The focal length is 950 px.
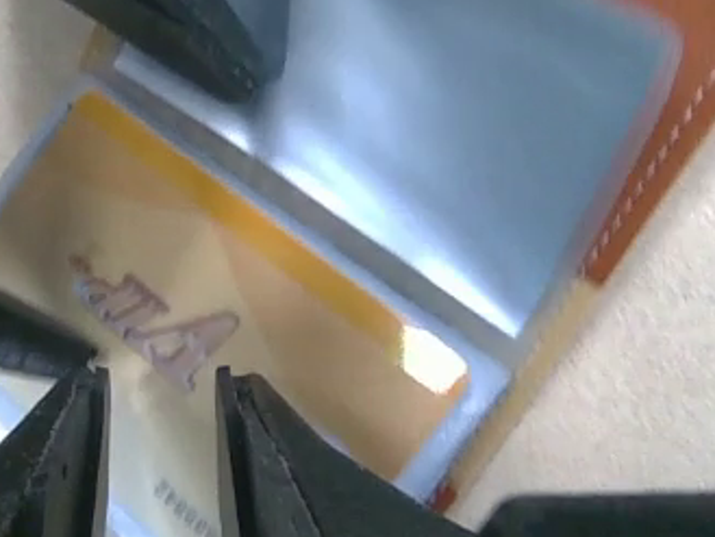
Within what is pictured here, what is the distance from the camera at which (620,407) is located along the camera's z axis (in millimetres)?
161

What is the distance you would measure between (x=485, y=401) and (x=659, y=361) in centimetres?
2.7

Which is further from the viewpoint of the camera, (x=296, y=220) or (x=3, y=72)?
(x=3, y=72)

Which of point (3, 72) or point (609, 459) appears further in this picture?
point (3, 72)

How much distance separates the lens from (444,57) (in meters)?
0.155

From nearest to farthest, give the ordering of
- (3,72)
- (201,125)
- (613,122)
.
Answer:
1. (613,122)
2. (201,125)
3. (3,72)

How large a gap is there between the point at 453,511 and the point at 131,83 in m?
0.095

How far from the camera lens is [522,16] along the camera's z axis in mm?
150

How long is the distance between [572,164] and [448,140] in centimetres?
1.9

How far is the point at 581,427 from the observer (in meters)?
0.163

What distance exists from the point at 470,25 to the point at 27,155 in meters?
0.086

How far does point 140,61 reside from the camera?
0.171 m

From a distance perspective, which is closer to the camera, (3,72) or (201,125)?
(201,125)

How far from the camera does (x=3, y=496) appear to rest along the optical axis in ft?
0.282

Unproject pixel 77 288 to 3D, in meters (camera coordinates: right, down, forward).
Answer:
(-0.051, 0.004, 0.168)

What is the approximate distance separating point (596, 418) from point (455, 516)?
30 millimetres

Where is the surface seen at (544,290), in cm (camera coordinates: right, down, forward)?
(2.8, 0.3, 15.5)

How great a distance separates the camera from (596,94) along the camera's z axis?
0.148m

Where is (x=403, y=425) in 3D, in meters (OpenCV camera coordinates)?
(0.006, 0.025, 0.157)

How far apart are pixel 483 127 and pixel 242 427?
6.5 cm

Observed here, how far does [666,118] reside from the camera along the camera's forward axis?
5.79 inches

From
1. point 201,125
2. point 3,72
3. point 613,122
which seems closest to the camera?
point 613,122

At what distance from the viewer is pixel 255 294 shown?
0.160 metres
